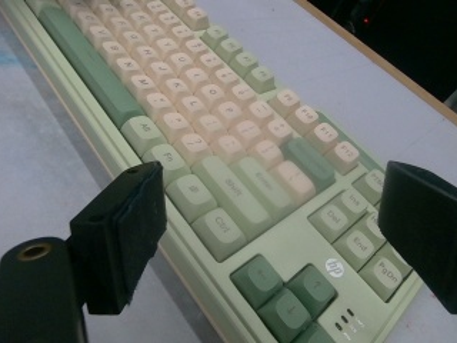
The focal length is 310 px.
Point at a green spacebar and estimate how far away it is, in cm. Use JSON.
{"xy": [119, 103], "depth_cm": 17.7}
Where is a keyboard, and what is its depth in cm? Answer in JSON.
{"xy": [296, 275], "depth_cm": 15.0}
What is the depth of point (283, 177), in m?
0.179
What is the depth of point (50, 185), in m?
0.162
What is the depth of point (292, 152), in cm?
19.1
